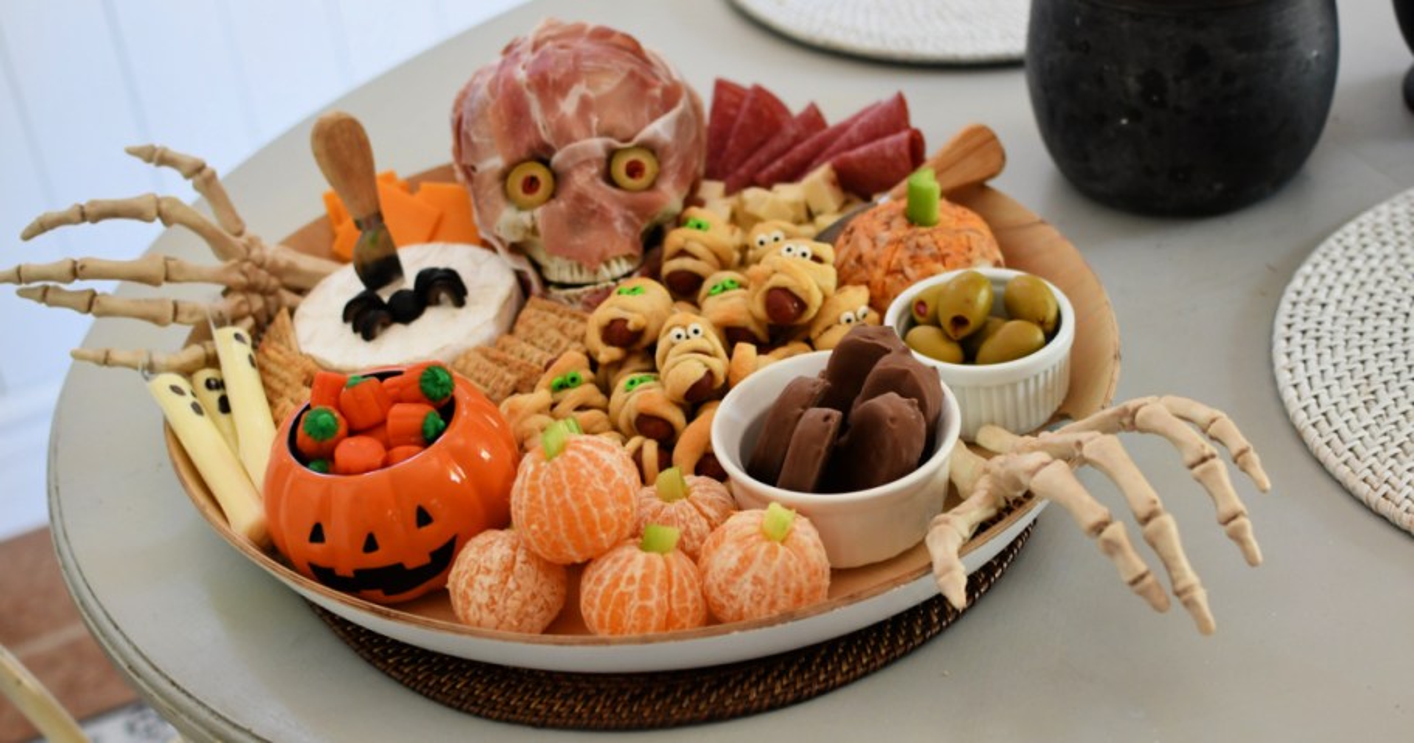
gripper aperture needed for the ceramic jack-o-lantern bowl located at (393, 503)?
Approximately 11.2 cm.
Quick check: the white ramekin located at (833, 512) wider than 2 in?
Yes
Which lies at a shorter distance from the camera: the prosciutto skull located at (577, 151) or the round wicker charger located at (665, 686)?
Looks like the round wicker charger.
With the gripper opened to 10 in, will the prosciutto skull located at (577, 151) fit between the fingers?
Yes
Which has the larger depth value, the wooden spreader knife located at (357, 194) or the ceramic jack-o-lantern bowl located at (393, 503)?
The wooden spreader knife, by depth.
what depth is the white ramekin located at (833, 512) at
It's about 87.9 cm away.
